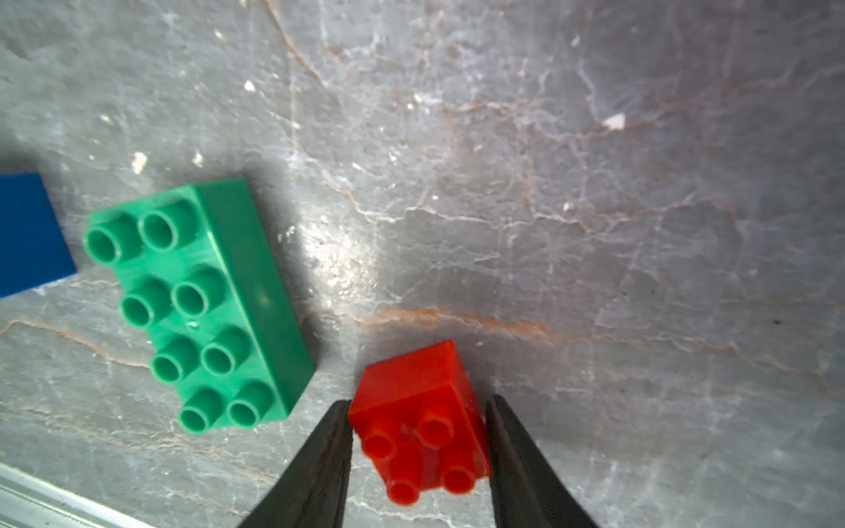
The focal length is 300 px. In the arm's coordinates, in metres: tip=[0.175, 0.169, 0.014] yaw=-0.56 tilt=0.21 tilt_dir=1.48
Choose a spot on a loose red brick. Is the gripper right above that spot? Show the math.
Loose red brick: pixel (418, 434)
Where the gripper would land: (418, 426)
Gap right in the picture ≈ 0.001 m
Gap up in the picture ≈ 0.013 m (as if seen from straight overhead; perspective puts the point's pixel below the landing spot)
Picture right, in the arm's axes = (cos(yaw), sin(yaw)) = (cos(-0.56), sin(-0.56)) = (0.847, -0.531)
Picture up, in the arm's axes = (-sin(yaw), cos(yaw)) = (0.531, 0.847)
Move = gap right * picture right + gap up * picture up = 0.001 * (0.847, -0.531) + 0.013 * (0.531, 0.847) = (0.008, 0.010) m
Goal = tip + move = (0.175, 0.169) + (0.008, 0.010) = (0.183, 0.179) m
Length of the move = sqrt(0.008^2 + 0.010^2) = 0.013 m
Lined up (within 0.02 m)? 0.013 < 0.02, so yes
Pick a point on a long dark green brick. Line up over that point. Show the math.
Long dark green brick: pixel (201, 301)
Where the gripper would land: (418, 426)
Gap right in the picture ≈ -0.054 m
Gap up in the picture ≈ 0.043 m
Picture right, in the arm's axes = (cos(yaw), sin(yaw)) = (cos(-0.56), sin(-0.56)) = (0.847, -0.531)
Picture up, in the arm's axes = (-sin(yaw), cos(yaw)) = (0.531, 0.847)
Move = gap right * picture right + gap up * picture up = -0.054 * (0.847, -0.531) + 0.043 * (0.531, 0.847) = (-0.023, 0.065) m
Goal = tip + move = (0.175, 0.169) + (-0.023, 0.065) = (0.152, 0.234) m
Length of the move = sqrt((-0.023)^2 + 0.065^2) = 0.069 m
Lined up already (within 0.02 m)? 0.069 >= 0.02, so no
